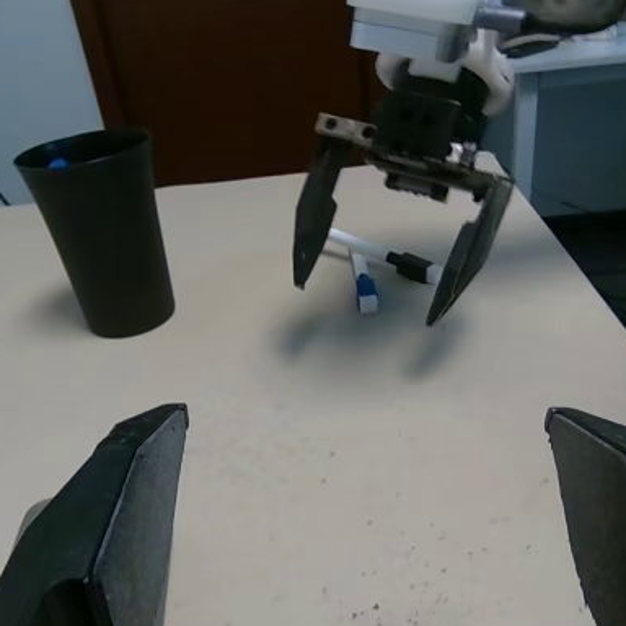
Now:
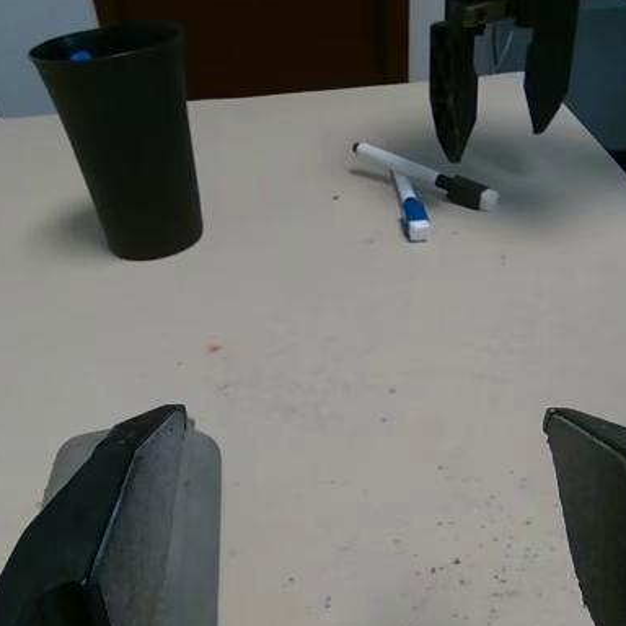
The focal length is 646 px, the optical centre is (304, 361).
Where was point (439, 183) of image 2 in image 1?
[390, 259]
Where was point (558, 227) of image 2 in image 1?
[496, 297]
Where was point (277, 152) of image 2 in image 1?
[248, 233]
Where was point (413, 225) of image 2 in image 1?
[363, 300]
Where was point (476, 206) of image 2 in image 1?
[423, 279]
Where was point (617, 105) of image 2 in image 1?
[594, 170]
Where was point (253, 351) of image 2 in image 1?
[211, 420]
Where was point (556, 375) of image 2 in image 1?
[481, 435]
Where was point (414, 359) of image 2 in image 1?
[355, 423]
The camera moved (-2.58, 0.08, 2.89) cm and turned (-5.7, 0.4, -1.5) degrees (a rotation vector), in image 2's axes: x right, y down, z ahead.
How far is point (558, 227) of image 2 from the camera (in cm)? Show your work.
Match in image 1: (496, 297)
Lens distortion: small
With the camera's turn undone = (496, 297) rotated by (5.7, -0.4, 1.5) degrees = (496, 237)
Parallax in x = 496 − 558 = -62 px
Pixels from centre = 496 − 304 = 192 px
Depth = (focal length × move right − pixels from centre × move ahead) ÷ parallax = (646 × (-2.58) − 192 × 2.89) ÷ (-62) = (-1666.68 − 554.88) ÷ (-62) = -2221.56 ÷ (-62) = 35.8 cm
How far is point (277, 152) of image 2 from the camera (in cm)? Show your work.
Match in image 1: (248, 233)
Lens distortion: small
With the camera's turn undone = (248, 233) rotated by (5.7, -0.4, 1.5) degrees = (246, 163)
Parallax in x = 246 − 277 = -31 px
Pixels from centre = 246 − 304 = -58 px
Depth = (focal length × move right − pixels from centre × move ahead) ÷ parallax = (646 × (-2.58) − (-58) × 2.89) ÷ (-31) = (-1666.68 − (-167.62)) ÷ (-31) = -1499.06 ÷ (-31) = 48.4 cm
